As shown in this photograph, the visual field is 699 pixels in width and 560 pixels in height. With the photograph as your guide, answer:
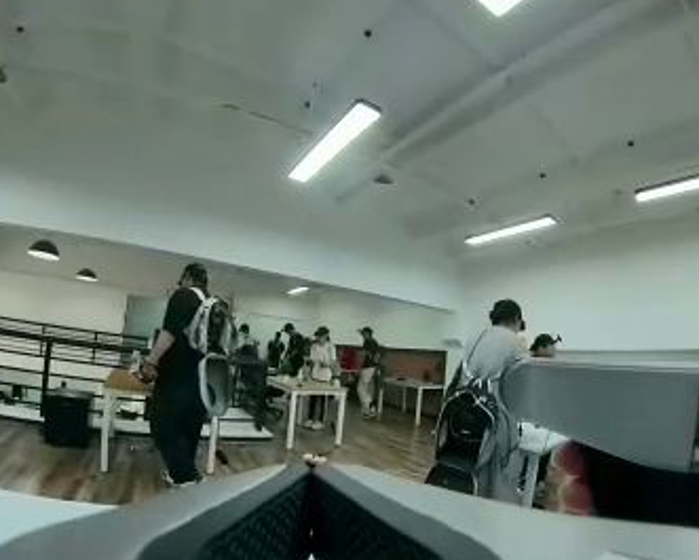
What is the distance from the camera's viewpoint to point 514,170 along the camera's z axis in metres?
3.509

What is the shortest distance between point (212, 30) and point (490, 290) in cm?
526.0

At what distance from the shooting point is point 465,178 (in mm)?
3827

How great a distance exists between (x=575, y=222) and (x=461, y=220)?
5.554 ft

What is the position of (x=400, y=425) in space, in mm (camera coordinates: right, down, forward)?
(894, 2438, 5044)

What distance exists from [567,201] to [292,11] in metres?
3.838

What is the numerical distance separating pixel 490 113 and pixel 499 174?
118.7 cm

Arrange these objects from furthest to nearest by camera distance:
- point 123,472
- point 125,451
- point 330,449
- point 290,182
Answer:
point 290,182 → point 330,449 → point 125,451 → point 123,472

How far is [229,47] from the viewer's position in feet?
7.705

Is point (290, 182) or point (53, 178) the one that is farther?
point (290, 182)

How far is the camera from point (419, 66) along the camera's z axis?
8.153 feet

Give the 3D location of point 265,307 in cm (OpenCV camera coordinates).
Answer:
(-153.7, 49.3, 564.2)

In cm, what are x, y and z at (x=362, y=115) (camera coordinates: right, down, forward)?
(10.2, -112.3, 207.3)

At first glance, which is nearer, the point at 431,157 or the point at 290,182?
the point at 431,157

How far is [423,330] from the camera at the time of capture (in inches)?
251.03

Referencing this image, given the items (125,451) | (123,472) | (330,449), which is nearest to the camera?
(123,472)

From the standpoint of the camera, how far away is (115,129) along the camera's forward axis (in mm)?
3053

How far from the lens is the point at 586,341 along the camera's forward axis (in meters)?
4.007

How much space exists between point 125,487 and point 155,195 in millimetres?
3064

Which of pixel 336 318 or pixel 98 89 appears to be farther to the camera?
pixel 336 318

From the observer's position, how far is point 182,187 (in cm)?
348.1

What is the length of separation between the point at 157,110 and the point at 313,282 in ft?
9.415

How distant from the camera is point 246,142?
3593mm
